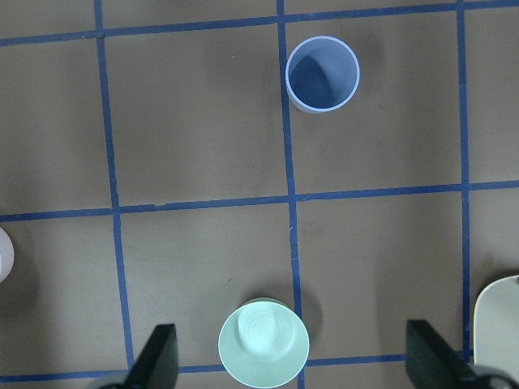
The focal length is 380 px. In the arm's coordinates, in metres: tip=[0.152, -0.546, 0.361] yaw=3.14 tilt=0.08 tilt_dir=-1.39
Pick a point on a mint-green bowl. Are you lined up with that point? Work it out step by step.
Mint-green bowl: at (264, 344)
Where the gripper would land: (275, 227)
Gap right in the picture ≈ -0.019 m
Gap up in the picture ≈ -0.169 m
Picture right, in the arm's axes = (cos(yaw), sin(yaw)) = (cos(3.14), sin(3.14)) = (-1.000, 0.002)
Picture up, in the arm's axes = (-sin(yaw), cos(yaw)) = (-0.002, -1.000)
Move = gap right * picture right + gap up * picture up = -0.019 * (-1.000, 0.002) + (-0.169) * (-0.002, -1.000) = (0.019, 0.169) m
Goal = tip + move = (0.152, -0.546) + (0.019, 0.169) = (0.171, -0.377) m
Length of the move = sqrt(0.019^2 + 0.169^2) = 0.170 m
Lined up (within 0.02 m)? 0.170 >= 0.02, so no
